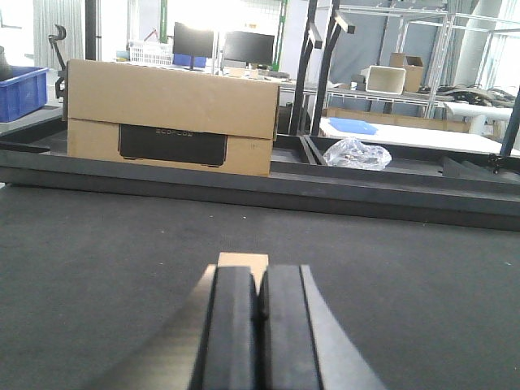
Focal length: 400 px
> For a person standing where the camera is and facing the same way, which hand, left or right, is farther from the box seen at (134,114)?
Right
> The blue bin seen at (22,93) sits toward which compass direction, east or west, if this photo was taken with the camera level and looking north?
West
